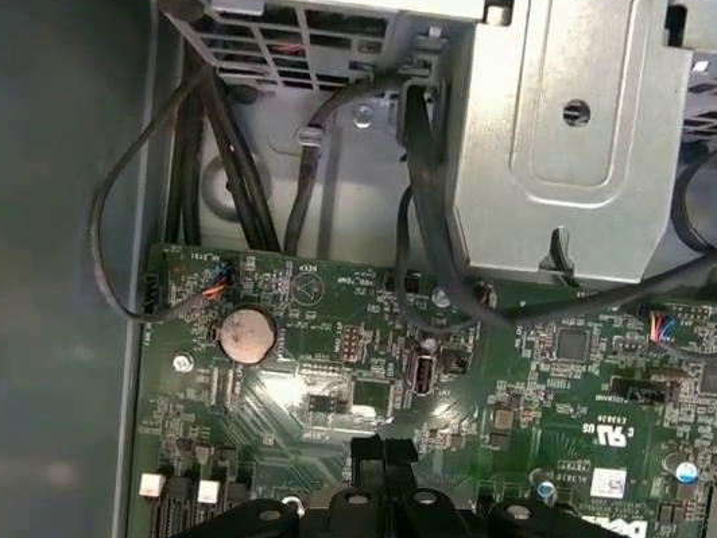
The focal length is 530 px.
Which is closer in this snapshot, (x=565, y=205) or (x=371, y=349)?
(x=565, y=205)

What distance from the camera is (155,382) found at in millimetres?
204

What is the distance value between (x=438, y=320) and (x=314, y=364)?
50 millimetres

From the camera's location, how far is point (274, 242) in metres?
0.212

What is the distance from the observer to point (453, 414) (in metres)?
0.209

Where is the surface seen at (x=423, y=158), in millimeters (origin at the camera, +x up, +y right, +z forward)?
(27, 16, 127)

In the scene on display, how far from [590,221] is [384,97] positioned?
0.106 metres

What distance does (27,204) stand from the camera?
0.122 m

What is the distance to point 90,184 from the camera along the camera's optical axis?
0.500 ft

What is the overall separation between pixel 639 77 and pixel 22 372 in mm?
159

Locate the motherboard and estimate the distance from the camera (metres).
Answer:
[328,386], 0.206 metres

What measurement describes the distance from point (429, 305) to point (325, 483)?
0.266ft

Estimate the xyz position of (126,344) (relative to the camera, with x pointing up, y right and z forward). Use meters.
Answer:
(-0.028, -0.085, 0.195)

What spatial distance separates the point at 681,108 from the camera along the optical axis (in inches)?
4.61

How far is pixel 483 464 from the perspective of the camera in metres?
0.211

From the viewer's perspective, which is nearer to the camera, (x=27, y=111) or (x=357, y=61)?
(x=27, y=111)

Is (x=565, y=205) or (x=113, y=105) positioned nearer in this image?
(x=565, y=205)

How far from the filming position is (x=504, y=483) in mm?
212

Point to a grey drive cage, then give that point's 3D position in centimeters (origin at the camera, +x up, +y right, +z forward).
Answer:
(569, 103), at (3.6, 4.6, 11.6)
